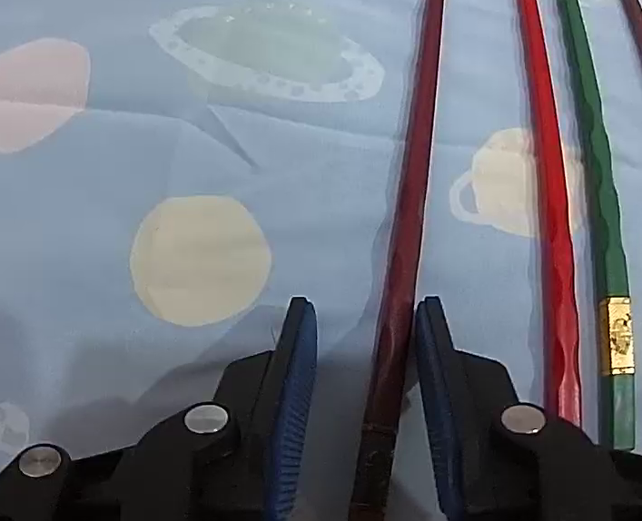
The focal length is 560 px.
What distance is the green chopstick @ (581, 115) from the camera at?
Approx. 5.8 inches.
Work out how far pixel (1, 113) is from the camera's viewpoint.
Approx. 5.9 inches.
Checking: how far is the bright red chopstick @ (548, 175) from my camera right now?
Approx. 5.5 inches.
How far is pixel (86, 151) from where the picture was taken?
Approx. 5.8 inches.
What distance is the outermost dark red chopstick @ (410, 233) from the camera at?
Approx. 5.4 inches.
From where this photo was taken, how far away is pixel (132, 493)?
Approx. 2.7 inches.
